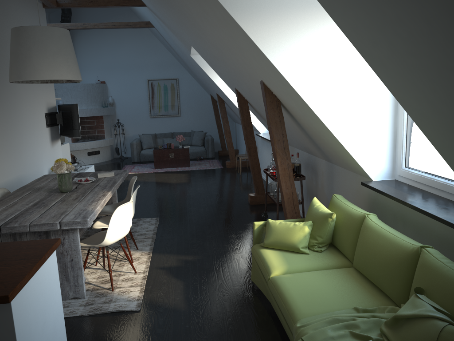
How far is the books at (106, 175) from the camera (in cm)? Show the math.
Edge pixels: (97, 175), (114, 173)
Physical size: about 21.8 cm
Size in the image = sqrt((114 - 97)^2 + (175 - 173)^2) = 17 px
Focal length: about 390 px
Distance = focal length * physical size / size in the image = 390 * 21.8 / 17 = 500.1 cm
